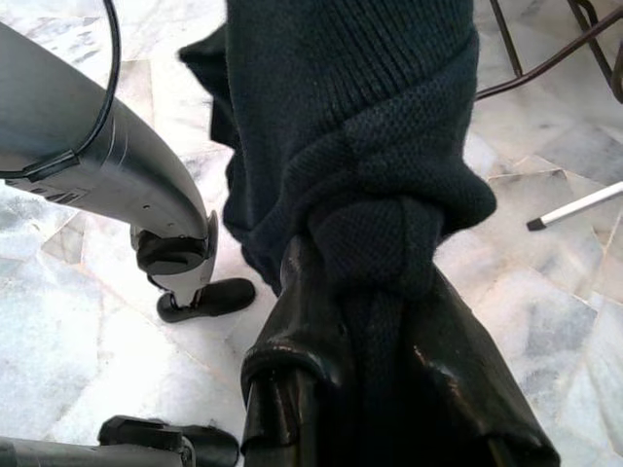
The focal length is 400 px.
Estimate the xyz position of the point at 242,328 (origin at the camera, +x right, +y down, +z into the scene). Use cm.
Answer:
(-13.4, 19.4, 76.1)

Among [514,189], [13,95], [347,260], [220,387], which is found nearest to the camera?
[347,260]

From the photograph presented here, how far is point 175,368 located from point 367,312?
29.75 inches

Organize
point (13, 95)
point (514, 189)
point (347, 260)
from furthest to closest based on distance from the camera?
point (514, 189) → point (13, 95) → point (347, 260)

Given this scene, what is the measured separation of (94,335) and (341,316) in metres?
0.84

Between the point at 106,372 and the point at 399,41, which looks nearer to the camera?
the point at 399,41

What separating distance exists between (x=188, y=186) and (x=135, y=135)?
0.09 meters

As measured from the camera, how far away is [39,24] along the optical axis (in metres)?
1.12

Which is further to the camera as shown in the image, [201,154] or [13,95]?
[201,154]

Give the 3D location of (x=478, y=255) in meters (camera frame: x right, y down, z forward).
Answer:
(0.367, 0.059, 0.863)

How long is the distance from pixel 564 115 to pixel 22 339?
1.38m

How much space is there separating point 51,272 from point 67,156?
2.273 feet

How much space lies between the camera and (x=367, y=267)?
0.198 ft

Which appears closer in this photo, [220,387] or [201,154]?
[220,387]

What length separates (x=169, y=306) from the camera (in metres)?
0.74

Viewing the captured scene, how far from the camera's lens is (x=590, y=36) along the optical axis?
0.84 metres

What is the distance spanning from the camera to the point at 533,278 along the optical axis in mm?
845

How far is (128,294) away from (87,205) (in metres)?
0.53

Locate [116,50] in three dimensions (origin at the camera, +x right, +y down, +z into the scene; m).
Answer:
(-0.141, -0.129, 0.282)

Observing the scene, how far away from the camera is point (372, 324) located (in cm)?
6.0

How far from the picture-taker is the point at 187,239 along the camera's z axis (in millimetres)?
435

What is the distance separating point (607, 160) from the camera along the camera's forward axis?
39.30 inches

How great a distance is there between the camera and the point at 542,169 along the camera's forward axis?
3.184 ft
